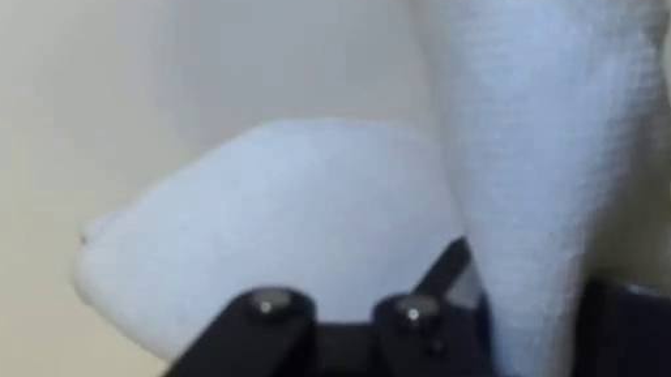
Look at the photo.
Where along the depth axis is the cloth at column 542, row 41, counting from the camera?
~13.8 cm.
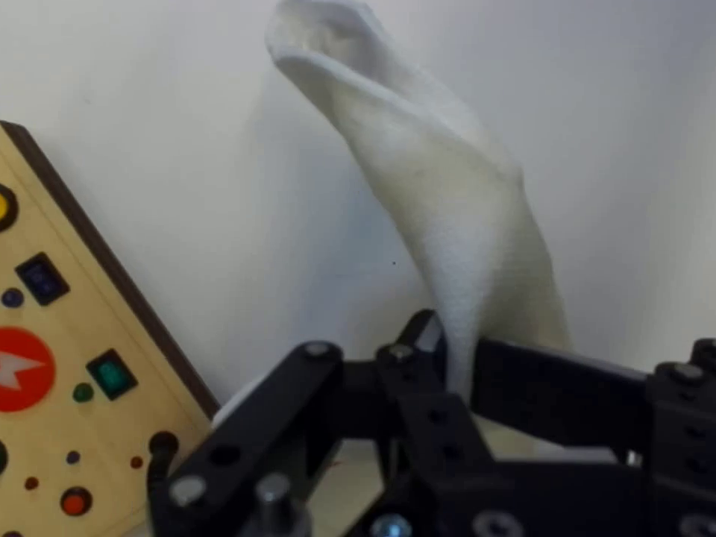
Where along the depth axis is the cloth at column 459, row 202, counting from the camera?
~14.3 cm.
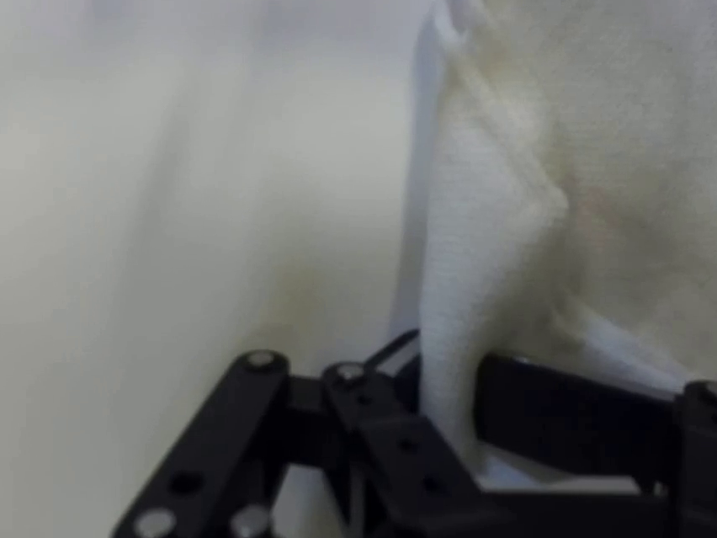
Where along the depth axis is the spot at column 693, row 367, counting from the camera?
~15.9 cm.
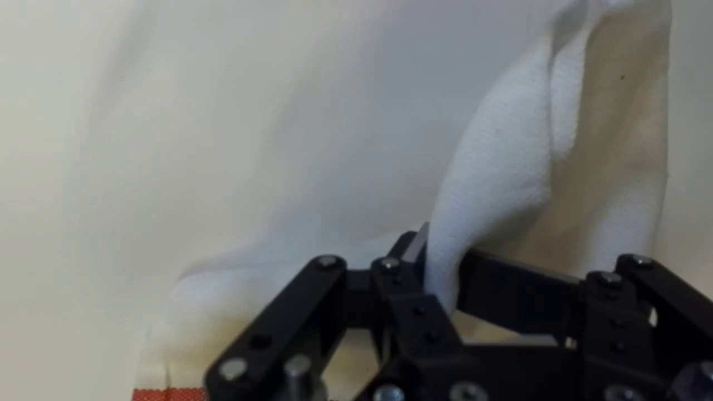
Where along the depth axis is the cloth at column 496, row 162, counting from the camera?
~13.4 cm.
